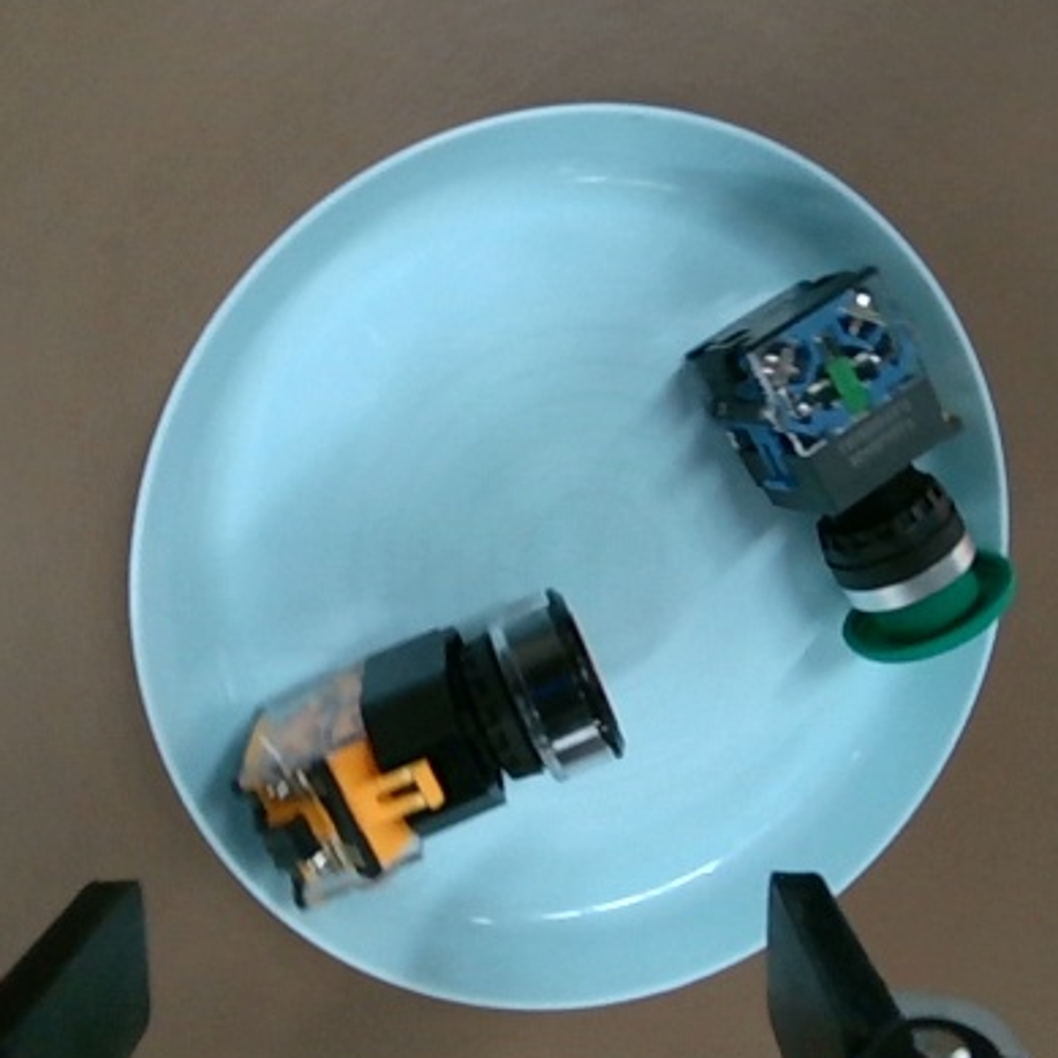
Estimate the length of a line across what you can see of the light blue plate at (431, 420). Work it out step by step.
Physical span ≈ 18.5 cm
Edge pixels: (568, 107), (568, 1004)
Span in pixels = 1004 − 107 = 897 px
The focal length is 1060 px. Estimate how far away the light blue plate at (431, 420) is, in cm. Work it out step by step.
Distance from the camera = focal length × physical span / span in pixels = 1060 × 18.5 / 897 = 21.9 cm
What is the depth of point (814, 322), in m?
0.20
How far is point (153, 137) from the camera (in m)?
0.19
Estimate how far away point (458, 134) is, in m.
0.19
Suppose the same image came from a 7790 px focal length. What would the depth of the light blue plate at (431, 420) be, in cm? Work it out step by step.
Distance from the camera = focal length × physical span / span in pixels = 7790 × 18.5 / 897 = 160.7 cm
